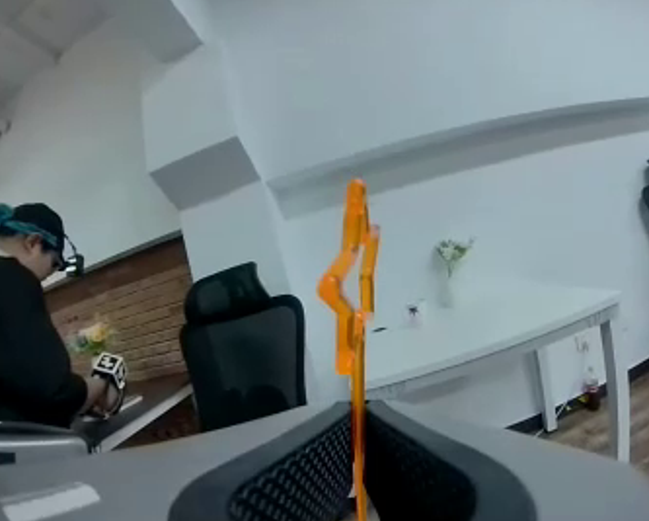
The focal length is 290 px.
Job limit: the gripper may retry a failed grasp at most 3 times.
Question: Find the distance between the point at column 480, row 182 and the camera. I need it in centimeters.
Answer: Somewhere near 120 cm.

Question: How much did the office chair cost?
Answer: Can't tell from the photo.

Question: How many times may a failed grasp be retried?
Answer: A failed grasp may be retried at most 3 times.

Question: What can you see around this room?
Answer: There is a person in a black cap, a black office chair, a white table, some flowers, a brick-patterned wall section and an orange jointed object.

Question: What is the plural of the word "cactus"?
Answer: Cacti or cactuses.

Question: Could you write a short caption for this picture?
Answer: A gripper's view of a bright office, with a person working off to the left.

